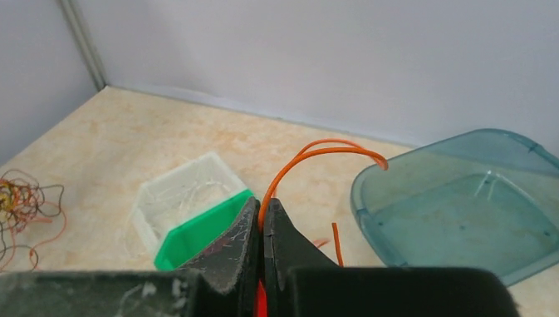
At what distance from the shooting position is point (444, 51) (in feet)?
2.101

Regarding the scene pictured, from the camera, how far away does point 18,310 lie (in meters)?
0.031

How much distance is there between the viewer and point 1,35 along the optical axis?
75.5 cm

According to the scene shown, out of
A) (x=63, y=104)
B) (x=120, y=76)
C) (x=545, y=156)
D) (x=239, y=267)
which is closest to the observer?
(x=239, y=267)

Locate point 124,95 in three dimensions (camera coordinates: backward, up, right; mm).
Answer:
(-951, 169, -416)

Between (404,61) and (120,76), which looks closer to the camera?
(404,61)

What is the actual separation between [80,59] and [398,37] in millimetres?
811

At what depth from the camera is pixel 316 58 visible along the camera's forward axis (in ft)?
2.432

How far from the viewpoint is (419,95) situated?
0.713m

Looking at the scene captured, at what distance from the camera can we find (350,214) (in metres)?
0.639

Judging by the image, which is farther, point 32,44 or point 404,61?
point 32,44

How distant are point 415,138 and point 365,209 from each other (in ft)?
1.036

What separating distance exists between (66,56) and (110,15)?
16.9cm

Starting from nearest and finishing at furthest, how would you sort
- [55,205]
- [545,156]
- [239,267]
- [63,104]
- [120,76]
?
[239,267] → [545,156] → [55,205] → [63,104] → [120,76]

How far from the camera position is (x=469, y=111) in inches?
27.49

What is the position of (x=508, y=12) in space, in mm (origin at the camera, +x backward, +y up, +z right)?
(-566, 230, 363)

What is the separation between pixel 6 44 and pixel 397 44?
32.49 inches

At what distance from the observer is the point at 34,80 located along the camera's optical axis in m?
0.846

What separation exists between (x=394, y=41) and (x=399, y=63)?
0.046m

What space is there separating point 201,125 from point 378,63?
0.416m

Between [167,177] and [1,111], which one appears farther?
[1,111]

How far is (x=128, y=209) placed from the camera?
0.664 meters

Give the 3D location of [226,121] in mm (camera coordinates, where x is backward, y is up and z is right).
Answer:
(-848, 86, -126)
